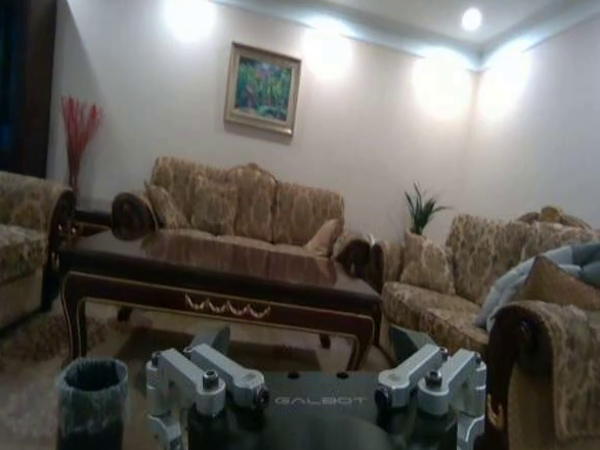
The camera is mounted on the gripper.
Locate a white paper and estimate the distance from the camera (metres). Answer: White paper not visible.
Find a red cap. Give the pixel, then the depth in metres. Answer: No red cap in view.
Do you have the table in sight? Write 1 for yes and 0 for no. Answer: 1
